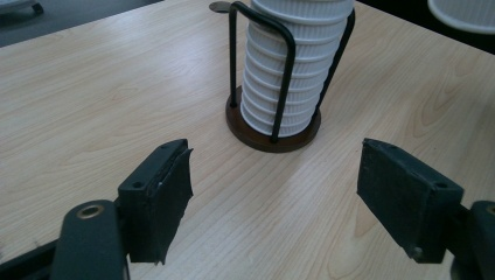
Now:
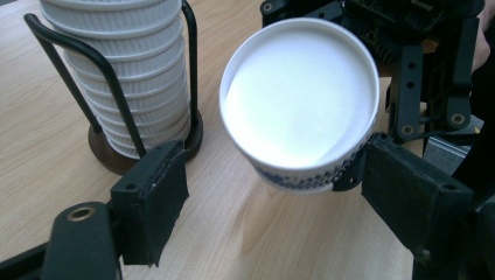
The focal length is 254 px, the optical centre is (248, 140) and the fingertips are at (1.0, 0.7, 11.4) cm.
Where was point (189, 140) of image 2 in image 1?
[309, 128]
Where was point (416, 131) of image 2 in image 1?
out of view
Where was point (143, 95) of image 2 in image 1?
[302, 76]
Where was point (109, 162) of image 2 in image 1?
[242, 133]
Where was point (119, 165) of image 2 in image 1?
[251, 137]
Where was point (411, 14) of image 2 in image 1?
out of view
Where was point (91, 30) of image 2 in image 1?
[292, 15]
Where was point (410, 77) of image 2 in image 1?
out of view
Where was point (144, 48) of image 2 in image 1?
[321, 35]
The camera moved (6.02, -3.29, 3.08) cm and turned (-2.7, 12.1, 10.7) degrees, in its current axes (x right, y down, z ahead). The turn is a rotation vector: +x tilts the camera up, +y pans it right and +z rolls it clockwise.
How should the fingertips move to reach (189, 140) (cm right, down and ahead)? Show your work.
In image 1: (309, 128)
Lens distortion: small
Without the rotation = (309, 128) rotated by (2.7, -12.1, -10.7) degrees = (250, 111)
Disparity in x = 250 - 189 = 61 px
Pixels from centre = 250 - 248 = 2 px
Depth = (focal length * move right - pixels from centre * move ahead) / disparity = (254 * 6.02 - 2 * 3.08) / 61 = (1529.08 - 6.16) / 61 = 1522.92 / 61 = 25.0 cm
Right of the camera = (x - centre x) * depth / focal length = (189 - 248) * 25.0 / 254 = -5.8 cm
Down from the camera = (y - centre y) * depth / focal length = (140 - 140) * 25.0 / 254 = 0.0 cm
Offset = (right, down, depth) - fingertips = (-5.8, 0.0, 25.0) - (1.0, 0.7, 11.4) = (-6.8, -0.7, 13.6) cm
Between the fingers? no
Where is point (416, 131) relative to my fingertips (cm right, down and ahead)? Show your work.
In image 1: out of view, so can't triangulate
Depth ~ 12.6 cm
Right of the camera = (x - centre x) * depth / focal length = (416 - 248) * 12.6 / 254 = 8.3 cm
Down from the camera = (y - centre y) * depth / focal length = (131 - 140) * 12.6 / 254 = -0.4 cm
Offset = (right, down, depth) - fingertips = (8.3, -0.4, 12.6) - (1.0, 0.7, 11.4) = (7.3, -1.1, 1.2) cm
Between the fingers? no
